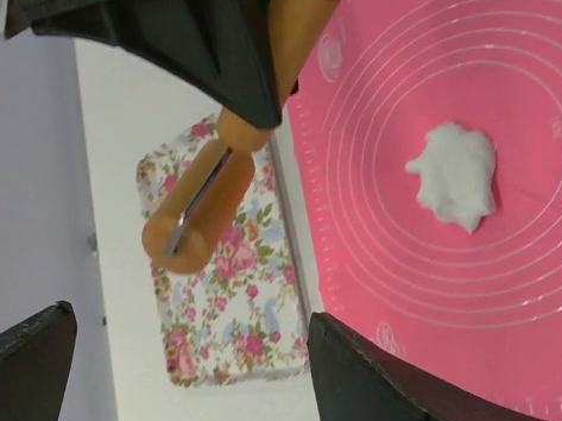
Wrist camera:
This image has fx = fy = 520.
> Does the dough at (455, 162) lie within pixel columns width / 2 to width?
Yes.
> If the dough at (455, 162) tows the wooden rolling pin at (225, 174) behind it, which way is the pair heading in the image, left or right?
Right.
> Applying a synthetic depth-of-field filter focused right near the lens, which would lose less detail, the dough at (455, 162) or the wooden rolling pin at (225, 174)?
The wooden rolling pin.
